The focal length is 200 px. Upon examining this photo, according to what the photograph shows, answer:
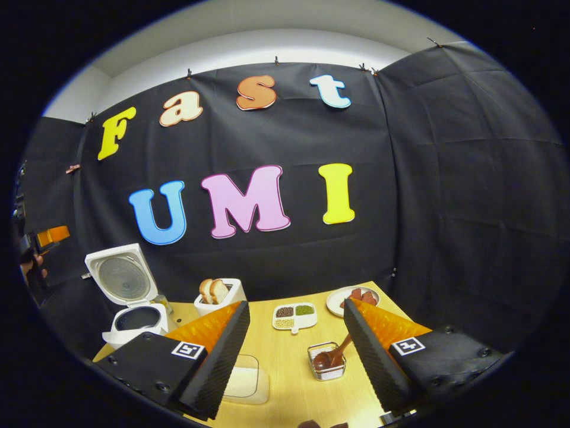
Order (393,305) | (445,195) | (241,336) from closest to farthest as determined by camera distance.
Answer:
(241,336) → (393,305) → (445,195)

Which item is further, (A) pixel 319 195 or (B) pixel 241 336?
(A) pixel 319 195

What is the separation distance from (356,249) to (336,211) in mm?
239

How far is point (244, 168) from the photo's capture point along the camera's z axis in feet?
2.620

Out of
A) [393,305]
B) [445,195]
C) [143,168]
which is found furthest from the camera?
[143,168]

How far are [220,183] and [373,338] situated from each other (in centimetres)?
82.4

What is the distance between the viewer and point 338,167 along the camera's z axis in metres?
0.830

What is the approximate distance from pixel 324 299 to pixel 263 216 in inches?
18.53

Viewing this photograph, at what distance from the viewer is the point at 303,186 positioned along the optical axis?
2.702 feet

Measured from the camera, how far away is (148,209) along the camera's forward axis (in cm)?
76.4

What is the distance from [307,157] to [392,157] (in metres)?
0.469

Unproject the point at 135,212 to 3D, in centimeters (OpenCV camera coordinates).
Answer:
(-77.0, -1.4, 74.9)

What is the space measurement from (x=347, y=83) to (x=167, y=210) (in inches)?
48.93

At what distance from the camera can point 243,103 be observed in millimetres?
775

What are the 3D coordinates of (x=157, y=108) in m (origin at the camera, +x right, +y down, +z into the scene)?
(-0.719, -0.667, 0.716)

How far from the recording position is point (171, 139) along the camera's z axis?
75.2 centimetres

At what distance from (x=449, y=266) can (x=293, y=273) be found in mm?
732

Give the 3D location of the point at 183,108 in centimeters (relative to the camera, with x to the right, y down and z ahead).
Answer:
(-54.0, -62.8, 74.7)

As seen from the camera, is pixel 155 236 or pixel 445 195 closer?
pixel 445 195

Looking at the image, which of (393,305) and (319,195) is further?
(319,195)

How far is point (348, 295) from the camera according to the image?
64.7cm

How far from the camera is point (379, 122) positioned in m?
0.840

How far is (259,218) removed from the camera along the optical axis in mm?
819
